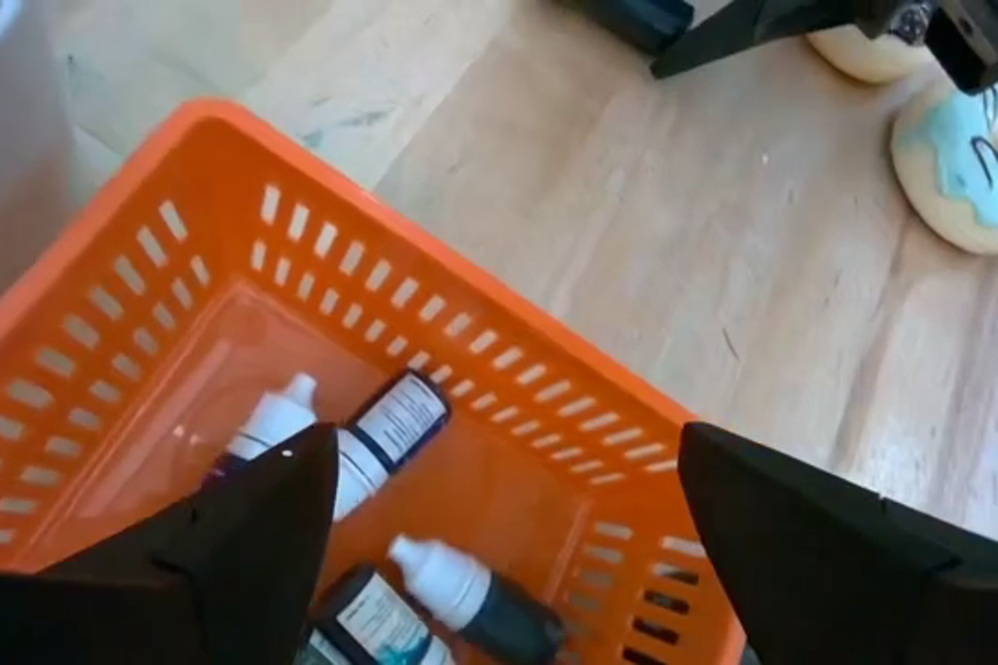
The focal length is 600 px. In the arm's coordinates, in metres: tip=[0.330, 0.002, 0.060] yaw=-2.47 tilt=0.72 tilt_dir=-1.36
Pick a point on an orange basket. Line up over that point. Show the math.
Orange basket: at (466, 372)
Where the gripper would land: (406, 466)
Gap right in the image ≈ 0.008 m
Gap up in the image ≈ 0.023 m
Image right, in the arm's axes = (cos(yaw), sin(yaw)) = (cos(-2.47), sin(-2.47)) = (-0.783, -0.622)
Image up, in the arm's axes = (-sin(yaw), cos(yaw)) = (0.622, -0.783)
Move = gap right × image right + gap up × image up = 0.008 × (-0.783, -0.622) + 0.023 × (0.622, -0.783) = (0.008, -0.023) m
Target = tip + move = (0.330, 0.002) + (0.008, -0.023) = (0.338, -0.021) m
Length of the move = √(0.008² + (-0.023)²) = 0.024 m
Already lined up (within 0.02 m)? 0.024 ≥ 0.02, so no
